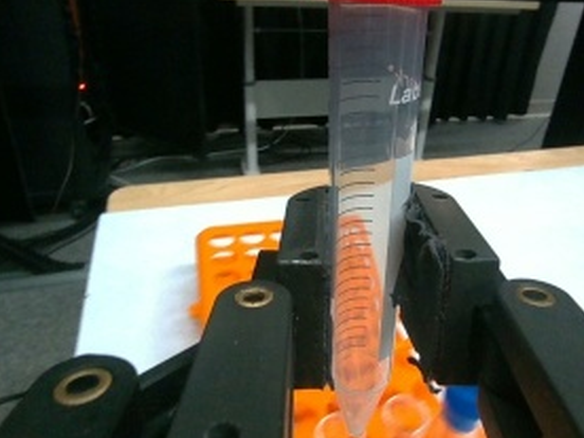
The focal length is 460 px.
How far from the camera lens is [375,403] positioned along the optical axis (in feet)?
0.346

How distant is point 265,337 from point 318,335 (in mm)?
21

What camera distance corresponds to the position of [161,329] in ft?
1.095

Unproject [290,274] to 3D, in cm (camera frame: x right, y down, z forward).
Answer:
(0.0, 0.9, 7.7)

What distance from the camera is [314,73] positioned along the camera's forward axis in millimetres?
2053

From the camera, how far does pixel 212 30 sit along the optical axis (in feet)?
6.598

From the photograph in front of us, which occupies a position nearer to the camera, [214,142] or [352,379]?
[352,379]

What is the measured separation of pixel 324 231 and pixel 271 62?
2024mm

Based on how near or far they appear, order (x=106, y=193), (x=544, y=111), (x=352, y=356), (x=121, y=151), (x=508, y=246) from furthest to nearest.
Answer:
(x=544, y=111), (x=121, y=151), (x=106, y=193), (x=508, y=246), (x=352, y=356)

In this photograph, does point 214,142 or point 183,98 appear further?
point 214,142

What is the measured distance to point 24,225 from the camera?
4.834ft

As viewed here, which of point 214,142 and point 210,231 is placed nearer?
point 210,231

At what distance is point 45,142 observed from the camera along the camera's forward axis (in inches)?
53.55

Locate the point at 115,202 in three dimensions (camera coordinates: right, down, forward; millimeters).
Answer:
(-196, -19, 527)

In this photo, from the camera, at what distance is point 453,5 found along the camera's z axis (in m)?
1.297

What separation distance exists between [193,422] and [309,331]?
1.34 inches

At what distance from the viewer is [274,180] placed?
57.5 cm

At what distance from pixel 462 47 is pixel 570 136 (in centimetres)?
101.6

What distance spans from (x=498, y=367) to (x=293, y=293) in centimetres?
3.5

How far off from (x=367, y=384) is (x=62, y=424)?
0.064 m

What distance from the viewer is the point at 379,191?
81 mm

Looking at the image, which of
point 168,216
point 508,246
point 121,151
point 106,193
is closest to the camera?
point 508,246

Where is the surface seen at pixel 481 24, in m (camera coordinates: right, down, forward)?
(0.980, -1.007, 2.285)
